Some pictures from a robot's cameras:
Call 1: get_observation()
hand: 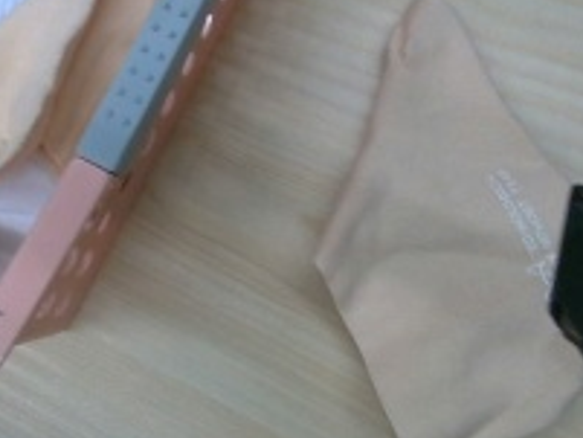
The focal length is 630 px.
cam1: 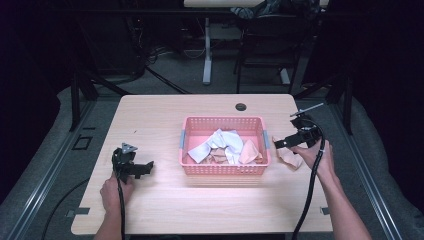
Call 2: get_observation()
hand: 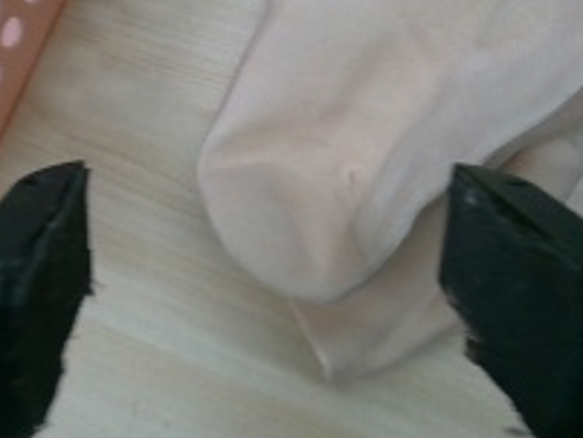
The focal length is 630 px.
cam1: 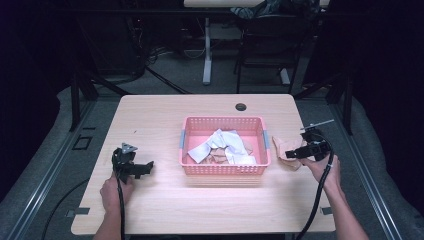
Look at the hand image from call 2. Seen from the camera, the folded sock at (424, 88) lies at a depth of 16.9 cm.
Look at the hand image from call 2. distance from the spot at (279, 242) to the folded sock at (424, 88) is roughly 5.5 cm
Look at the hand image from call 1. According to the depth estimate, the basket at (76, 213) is 14.2 cm from the camera.
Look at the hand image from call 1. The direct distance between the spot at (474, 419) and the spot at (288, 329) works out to 6.5 cm.
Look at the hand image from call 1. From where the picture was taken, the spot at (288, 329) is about 22.0 cm away.
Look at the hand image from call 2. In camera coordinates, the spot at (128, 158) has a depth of 18.7 cm.
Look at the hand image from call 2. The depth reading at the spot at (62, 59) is 19.1 cm.
